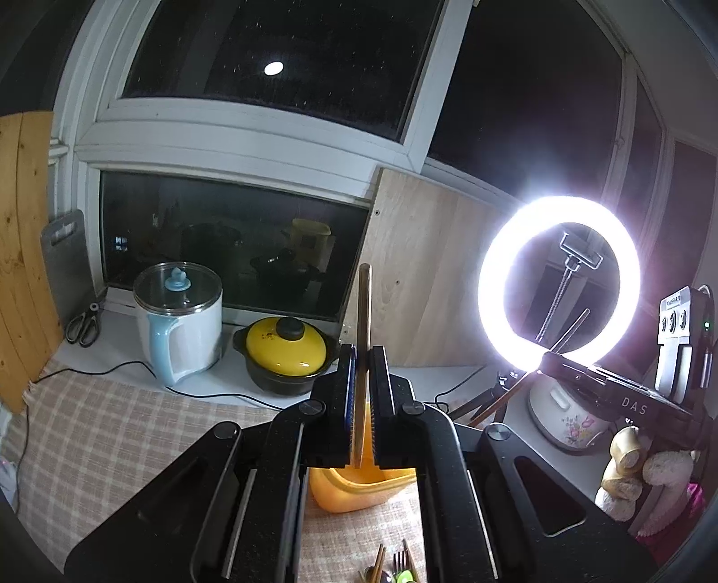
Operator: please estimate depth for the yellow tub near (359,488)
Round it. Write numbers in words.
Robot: twenty-two centimetres
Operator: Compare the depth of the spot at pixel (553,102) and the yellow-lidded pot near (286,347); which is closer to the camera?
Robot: the yellow-lidded pot near (286,347)
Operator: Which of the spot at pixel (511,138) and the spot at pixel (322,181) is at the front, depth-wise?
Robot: the spot at pixel (322,181)
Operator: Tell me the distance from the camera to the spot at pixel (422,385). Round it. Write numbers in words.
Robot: sixty centimetres
